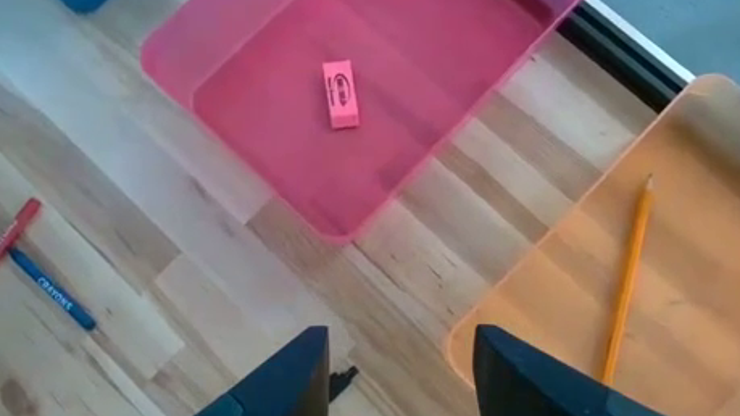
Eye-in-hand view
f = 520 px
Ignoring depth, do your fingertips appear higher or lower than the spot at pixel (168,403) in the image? Higher.
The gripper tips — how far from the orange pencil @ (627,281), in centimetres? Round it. 32 cm.
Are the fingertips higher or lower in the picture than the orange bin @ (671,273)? Lower.
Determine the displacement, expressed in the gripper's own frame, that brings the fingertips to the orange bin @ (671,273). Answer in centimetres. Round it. Right 21 cm; down 9 cm; forward 25 cm.
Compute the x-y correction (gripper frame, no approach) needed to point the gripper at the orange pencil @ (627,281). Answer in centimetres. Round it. Right 18 cm; down 9 cm.
